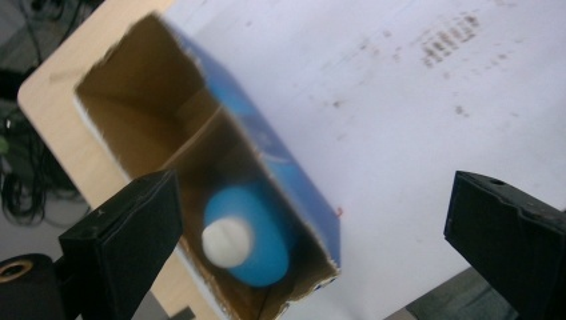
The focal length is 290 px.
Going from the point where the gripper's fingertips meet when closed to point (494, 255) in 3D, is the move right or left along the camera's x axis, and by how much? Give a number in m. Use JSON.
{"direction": "right", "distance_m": 0.046}

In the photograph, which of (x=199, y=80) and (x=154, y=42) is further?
(x=199, y=80)

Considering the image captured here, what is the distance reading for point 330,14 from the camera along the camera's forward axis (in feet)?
1.185

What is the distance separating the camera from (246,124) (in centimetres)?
24.3

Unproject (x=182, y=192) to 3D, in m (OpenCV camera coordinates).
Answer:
(-0.097, 0.031, 0.279)

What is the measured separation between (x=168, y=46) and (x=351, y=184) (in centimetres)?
25.8

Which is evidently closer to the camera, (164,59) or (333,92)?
(164,59)

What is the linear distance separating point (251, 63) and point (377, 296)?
343 millimetres

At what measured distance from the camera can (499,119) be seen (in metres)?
0.336

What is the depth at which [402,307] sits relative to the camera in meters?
0.366

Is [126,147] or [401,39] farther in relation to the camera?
[401,39]

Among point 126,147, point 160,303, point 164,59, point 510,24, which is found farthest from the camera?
point 160,303

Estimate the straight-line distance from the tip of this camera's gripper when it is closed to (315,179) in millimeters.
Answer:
263

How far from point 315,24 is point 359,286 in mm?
339

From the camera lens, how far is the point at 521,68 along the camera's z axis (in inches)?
13.00

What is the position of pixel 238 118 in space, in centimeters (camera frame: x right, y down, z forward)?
(-3.6, -3.3, 22.9)

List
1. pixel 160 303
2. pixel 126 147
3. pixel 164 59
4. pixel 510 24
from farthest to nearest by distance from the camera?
1. pixel 160 303
2. pixel 510 24
3. pixel 164 59
4. pixel 126 147

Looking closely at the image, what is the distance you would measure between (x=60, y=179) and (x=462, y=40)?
1497 mm

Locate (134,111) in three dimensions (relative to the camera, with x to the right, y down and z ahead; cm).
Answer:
(-15.8, -5.2, 30.6)

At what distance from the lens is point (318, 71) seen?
0.367m

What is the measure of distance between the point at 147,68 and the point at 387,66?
0.272 metres

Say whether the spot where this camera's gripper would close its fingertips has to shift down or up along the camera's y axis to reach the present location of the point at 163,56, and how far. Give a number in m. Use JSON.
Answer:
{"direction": "up", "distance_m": 0.110}

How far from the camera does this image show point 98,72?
0.251 meters

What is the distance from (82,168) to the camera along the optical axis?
44.7 cm

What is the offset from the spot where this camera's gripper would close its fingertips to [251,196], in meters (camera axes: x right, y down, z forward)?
(-0.034, 0.020, 0.106)

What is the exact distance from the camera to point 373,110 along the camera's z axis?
359mm
